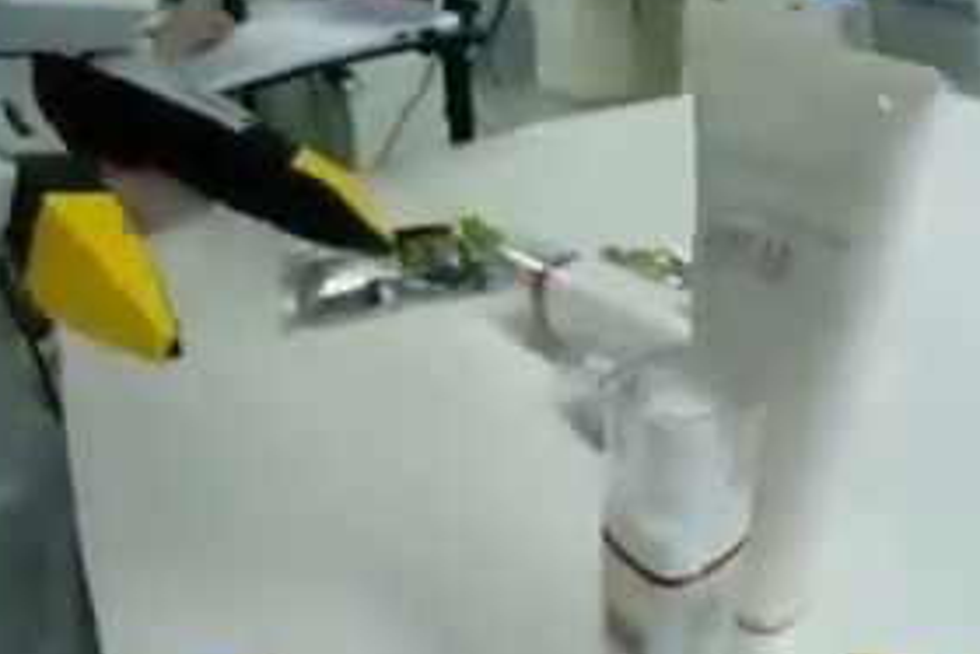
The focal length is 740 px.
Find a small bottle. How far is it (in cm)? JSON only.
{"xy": [677, 501], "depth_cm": 15.2}
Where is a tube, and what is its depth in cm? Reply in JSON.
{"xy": [806, 138], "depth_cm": 13.8}
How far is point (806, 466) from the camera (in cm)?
16.7
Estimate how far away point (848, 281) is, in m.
0.141
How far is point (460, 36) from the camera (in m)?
0.713
